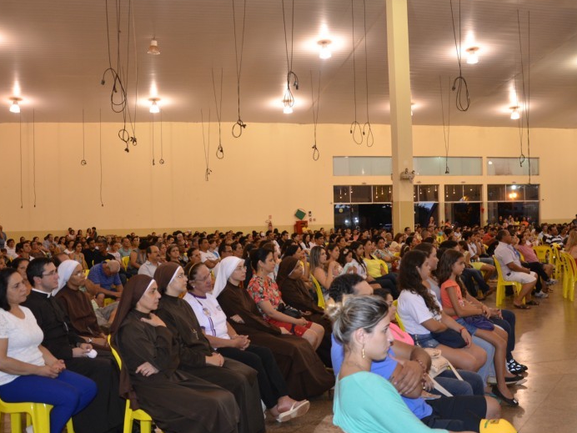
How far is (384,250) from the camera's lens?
11106 millimetres

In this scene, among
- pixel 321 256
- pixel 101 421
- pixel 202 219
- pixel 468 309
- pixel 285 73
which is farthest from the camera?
pixel 202 219

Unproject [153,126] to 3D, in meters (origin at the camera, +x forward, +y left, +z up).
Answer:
(19.52, 4.13, 2.76)

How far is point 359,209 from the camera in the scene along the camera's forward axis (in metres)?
21.3

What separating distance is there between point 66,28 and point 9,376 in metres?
8.96

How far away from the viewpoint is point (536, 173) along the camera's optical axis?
74.1ft

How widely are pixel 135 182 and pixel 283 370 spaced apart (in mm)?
16036

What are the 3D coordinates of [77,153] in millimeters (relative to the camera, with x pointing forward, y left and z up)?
(19118, 6346, 1903)

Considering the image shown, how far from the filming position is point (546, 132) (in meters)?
22.8

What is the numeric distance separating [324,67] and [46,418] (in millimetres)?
11534

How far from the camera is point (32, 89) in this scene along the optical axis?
15.1 meters

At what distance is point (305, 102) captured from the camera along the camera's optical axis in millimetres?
17422

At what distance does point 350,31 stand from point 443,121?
10.3 meters

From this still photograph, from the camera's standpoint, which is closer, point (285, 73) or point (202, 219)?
point (285, 73)

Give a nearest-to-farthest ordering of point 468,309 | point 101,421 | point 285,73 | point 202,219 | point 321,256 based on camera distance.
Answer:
point 101,421 < point 468,309 < point 321,256 < point 285,73 < point 202,219

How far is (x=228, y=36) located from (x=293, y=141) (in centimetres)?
912

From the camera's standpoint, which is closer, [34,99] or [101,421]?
[101,421]

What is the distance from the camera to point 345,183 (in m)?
21.0

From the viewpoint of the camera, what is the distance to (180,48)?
40.1ft

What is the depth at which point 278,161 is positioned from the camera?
2046 cm

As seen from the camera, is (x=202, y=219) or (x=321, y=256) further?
(x=202, y=219)

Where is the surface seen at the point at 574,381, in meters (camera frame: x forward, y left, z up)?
(4.63, -2.06, -1.19)

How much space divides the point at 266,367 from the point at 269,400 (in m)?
0.20
